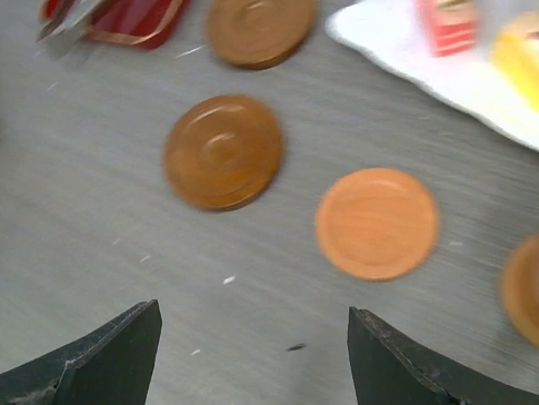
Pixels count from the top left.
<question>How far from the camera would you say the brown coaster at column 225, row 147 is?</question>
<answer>14.9 in</answer>
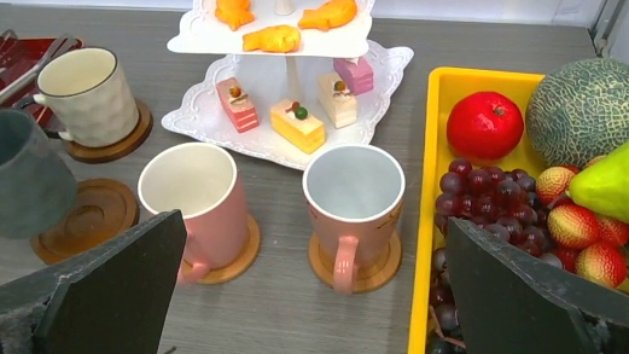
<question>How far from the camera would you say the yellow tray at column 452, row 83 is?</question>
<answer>21.2 in</answer>
